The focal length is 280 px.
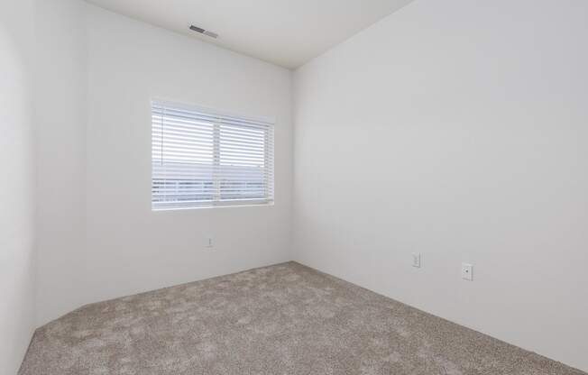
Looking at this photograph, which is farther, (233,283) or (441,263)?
(233,283)

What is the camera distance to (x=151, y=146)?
2703mm

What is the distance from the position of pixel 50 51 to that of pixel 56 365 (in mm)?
2088

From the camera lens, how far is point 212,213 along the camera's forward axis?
308 centimetres

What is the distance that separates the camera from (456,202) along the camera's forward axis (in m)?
2.09

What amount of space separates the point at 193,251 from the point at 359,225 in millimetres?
1726

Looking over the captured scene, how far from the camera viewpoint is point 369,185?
2744 millimetres

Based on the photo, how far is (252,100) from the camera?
10.9 feet

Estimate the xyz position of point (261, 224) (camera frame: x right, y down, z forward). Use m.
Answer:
(-0.40, 0.44, 3.46)

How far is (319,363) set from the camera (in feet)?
5.34

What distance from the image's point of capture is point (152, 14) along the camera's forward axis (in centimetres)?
252

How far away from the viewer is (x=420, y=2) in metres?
2.29

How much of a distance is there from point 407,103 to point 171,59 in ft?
7.38

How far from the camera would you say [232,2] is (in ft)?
7.60

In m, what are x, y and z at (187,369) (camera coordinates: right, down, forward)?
(-0.59, 1.01, 1.58)

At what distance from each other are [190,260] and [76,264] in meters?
0.95

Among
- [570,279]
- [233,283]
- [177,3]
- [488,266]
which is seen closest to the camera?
[570,279]

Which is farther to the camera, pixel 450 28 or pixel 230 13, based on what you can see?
pixel 230 13

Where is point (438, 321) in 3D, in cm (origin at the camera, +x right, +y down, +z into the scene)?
(108, 100, 212)

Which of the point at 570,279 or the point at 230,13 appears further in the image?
the point at 230,13

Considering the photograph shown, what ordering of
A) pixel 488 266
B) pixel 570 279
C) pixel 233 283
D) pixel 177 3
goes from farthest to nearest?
pixel 233 283 → pixel 177 3 → pixel 488 266 → pixel 570 279

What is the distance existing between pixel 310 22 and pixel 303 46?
1.50 ft

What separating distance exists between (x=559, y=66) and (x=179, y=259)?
327 centimetres
